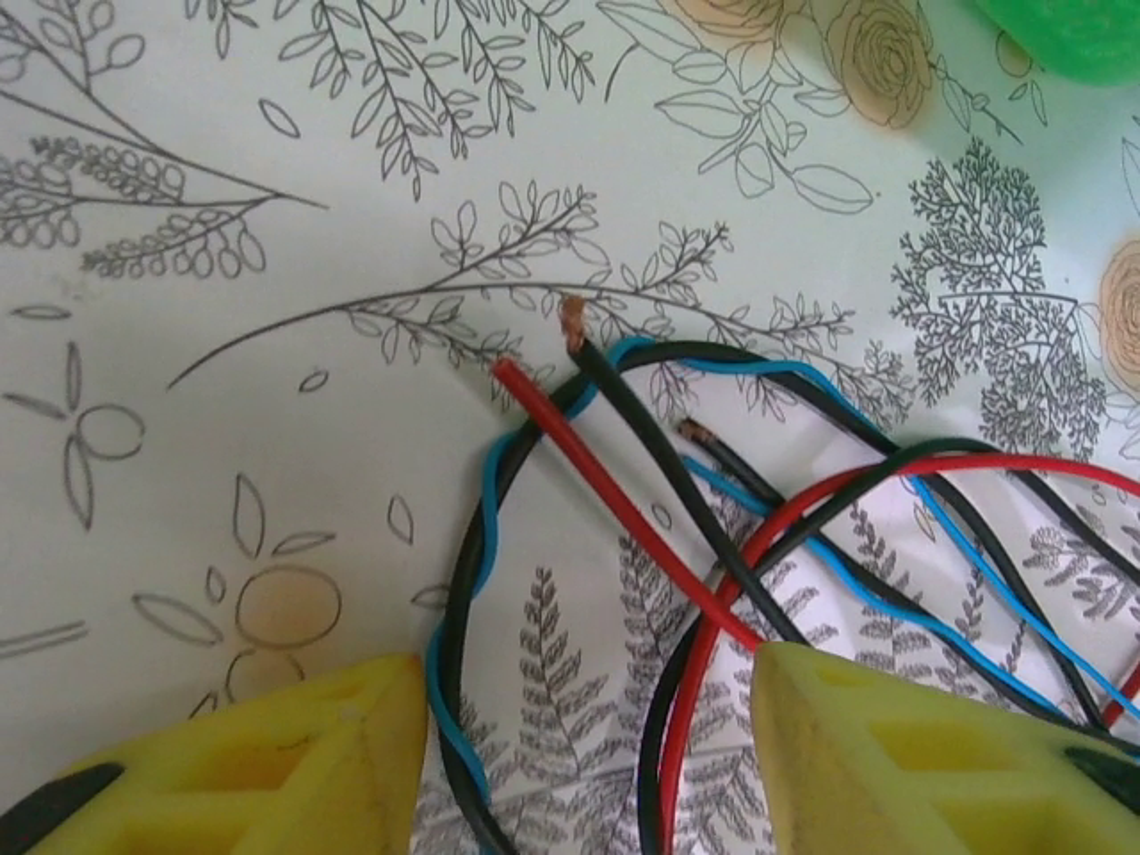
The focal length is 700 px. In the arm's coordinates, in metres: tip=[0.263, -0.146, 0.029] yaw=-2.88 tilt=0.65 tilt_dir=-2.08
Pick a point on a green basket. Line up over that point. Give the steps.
Green basket: at (1087, 40)
Where the gripper would land: (544, 653)
Offset right in the image: about 0.109 m
Offset up in the image: about 0.110 m
Image right, in the arm's axes = (cos(yaw), sin(yaw)) = (cos(-2.88), sin(-2.88)) = (-0.966, -0.259)
Image up, in the arm's axes = (-sin(yaw), cos(yaw)) = (0.259, -0.966)
Move = offset right * image right + offset up * image up = 0.109 * (-0.966, -0.259) + 0.110 * (0.259, -0.966) = (-0.077, -0.134) m
New position = tip + move = (0.263, -0.146) + (-0.077, -0.134) = (0.186, -0.280) m
Distance to move = sqrt((-0.077)^2 + (-0.134)^2) = 0.155 m
Lined up to begin with (within 0.02 m)? 0.155 >= 0.02, so no
